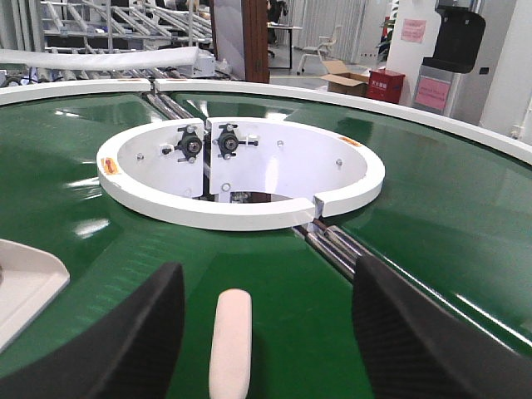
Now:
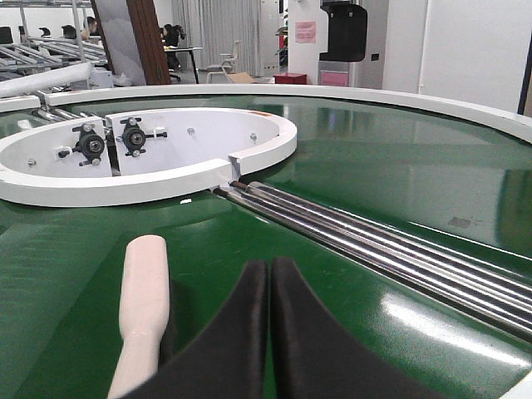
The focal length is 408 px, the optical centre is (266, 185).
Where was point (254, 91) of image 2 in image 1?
[348, 103]
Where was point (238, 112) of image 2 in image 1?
[329, 135]
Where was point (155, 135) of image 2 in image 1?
[247, 142]
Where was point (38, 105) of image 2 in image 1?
[148, 89]
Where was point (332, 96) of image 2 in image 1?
[427, 124]
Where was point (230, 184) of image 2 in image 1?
[311, 221]
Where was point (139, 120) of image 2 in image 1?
[235, 127]
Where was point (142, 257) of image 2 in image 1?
[231, 317]
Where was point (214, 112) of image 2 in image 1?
[305, 130]
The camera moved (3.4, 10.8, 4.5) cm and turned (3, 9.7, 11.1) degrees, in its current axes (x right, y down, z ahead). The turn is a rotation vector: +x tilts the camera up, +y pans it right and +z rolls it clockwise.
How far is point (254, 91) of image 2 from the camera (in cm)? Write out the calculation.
Match in image 1: (348, 103)
Lens distortion: small
With the camera's turn undone = (348, 103) rotated by (-3, -9.7, -11.1) degrees = (263, 119)
Disparity in y = 119 - 91 = 28 px
Pixels from centre = 119 - 185 = -66 px
Depth = (focal length · move down - pixels from centre · move ahead) / disparity = (408 · 10.8 - (-66) · 4.5) / 28 = (4406.4 - (-297)) / 28 = 4703.4 / 28 = 168.0 cm
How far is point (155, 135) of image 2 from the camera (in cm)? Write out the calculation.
Match in image 1: (247, 142)
Lens distortion: small
With the camera's turn undone = (247, 142) rotated by (-3, -9.7, -11.1) degrees = (171, 174)
Disparity in y = 174 - 135 = 39 px
Pixels from centre = 174 - 185 = -11 px
Depth = (focal length · move down - pixels from centre · move ahead) / disparity = (408 · 10.8 - (-11) · 4.5) / 39 = (4406.4 - (-49.5)) / 39 = 4455.9 / 39 = 114.3 cm
